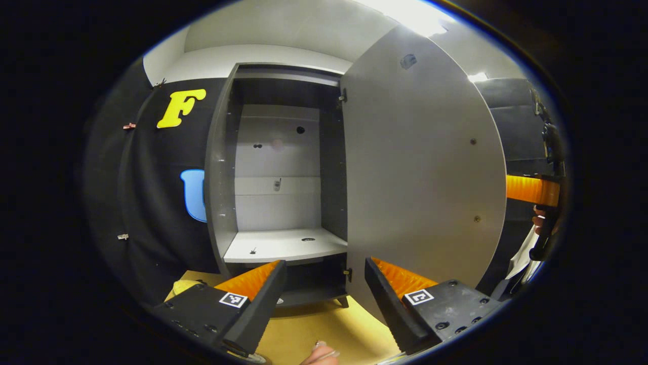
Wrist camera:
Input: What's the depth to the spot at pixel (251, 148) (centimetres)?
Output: Looks like 59.3 centimetres.
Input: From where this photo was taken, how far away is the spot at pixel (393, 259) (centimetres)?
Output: I'd say 26.4 centimetres.
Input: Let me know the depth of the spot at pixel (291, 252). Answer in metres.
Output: The spot at pixel (291, 252) sits about 0.386 metres away.
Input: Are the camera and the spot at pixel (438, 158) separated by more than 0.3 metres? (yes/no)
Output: No.
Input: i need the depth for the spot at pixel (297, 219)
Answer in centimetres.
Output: 65.8 centimetres, roughly.
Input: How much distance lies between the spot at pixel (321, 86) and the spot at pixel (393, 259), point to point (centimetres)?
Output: It comes to 57.9 centimetres.
